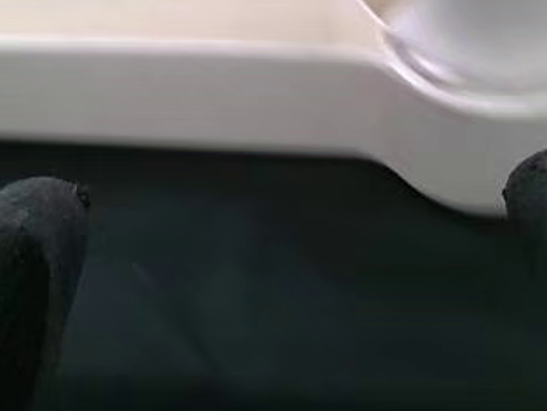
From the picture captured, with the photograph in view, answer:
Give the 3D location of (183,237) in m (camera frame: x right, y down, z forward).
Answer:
(-0.025, 0.008, 0.193)

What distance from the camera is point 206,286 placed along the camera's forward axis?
0.601ft

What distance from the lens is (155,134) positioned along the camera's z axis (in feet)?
0.659

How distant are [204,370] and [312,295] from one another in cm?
3.2

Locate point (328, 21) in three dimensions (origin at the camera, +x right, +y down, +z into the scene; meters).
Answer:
(0.015, -0.050, 0.190)

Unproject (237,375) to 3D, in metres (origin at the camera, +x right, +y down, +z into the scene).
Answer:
(-0.009, 0.038, 0.168)

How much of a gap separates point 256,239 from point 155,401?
0.049 meters

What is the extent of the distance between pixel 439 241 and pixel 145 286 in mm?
76

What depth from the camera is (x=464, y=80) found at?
0.514 ft

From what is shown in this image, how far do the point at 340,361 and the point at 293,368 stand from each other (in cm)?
1.1

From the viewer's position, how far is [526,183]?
98 mm

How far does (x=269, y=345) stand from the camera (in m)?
0.172

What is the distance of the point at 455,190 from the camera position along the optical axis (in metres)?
0.177

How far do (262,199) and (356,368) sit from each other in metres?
0.055

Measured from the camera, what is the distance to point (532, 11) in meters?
0.145

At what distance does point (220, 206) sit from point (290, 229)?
21mm

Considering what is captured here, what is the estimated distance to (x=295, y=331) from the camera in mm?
173

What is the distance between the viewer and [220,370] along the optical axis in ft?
0.553
